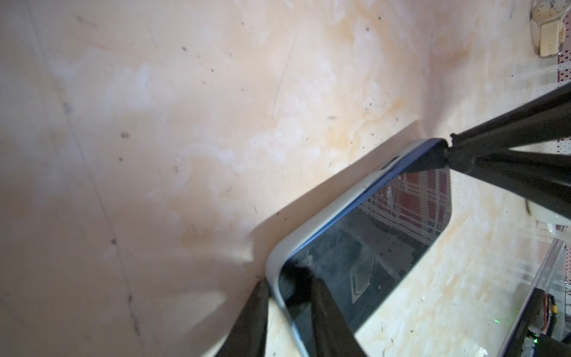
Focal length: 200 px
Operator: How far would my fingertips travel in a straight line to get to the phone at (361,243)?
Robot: 4.5 cm
